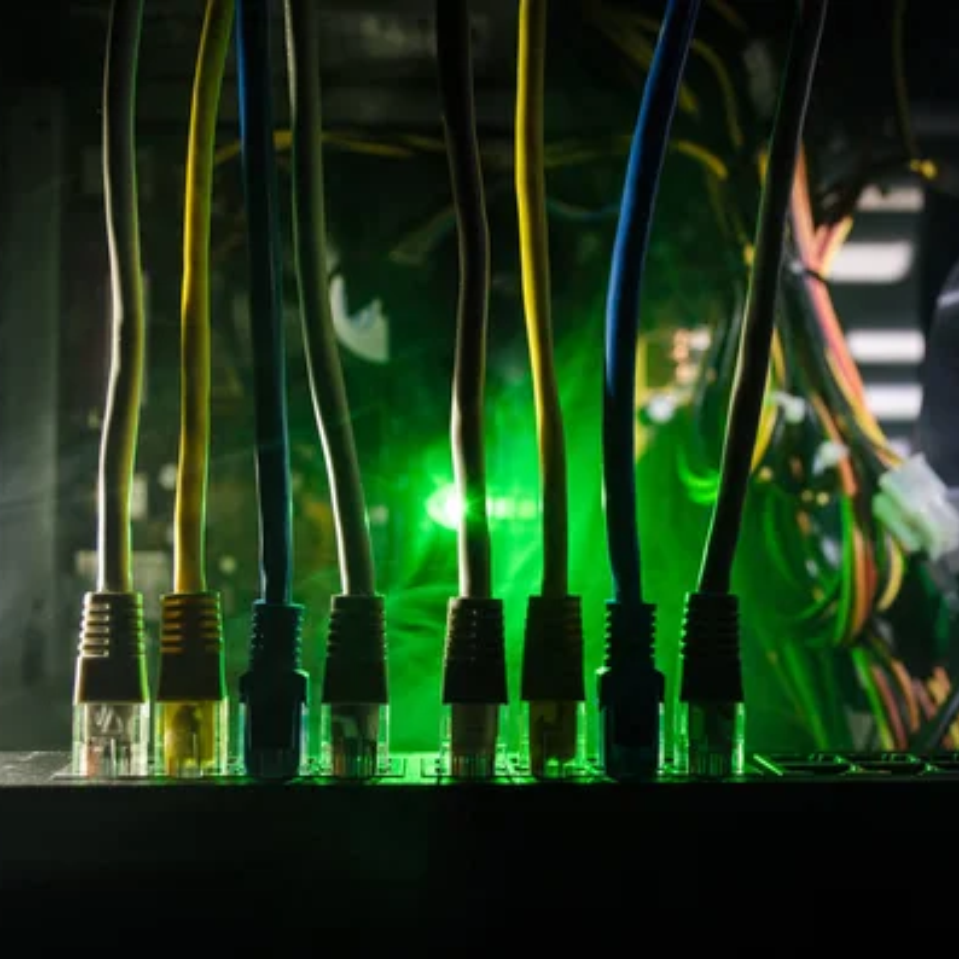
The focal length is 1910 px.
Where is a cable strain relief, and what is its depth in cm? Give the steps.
Pixel: (192, 648)
Edge pixels: (192, 593), (192, 701)
Size in pixels = 701 − 593 = 108 px
True size ≈ 1.9 cm
Distance from the camera = focal length × true size ÷ size in pixels = 1910 × 1.9 ÷ 108 = 33.6 cm
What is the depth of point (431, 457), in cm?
37.0
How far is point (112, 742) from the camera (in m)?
0.332
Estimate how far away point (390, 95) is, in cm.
37.3
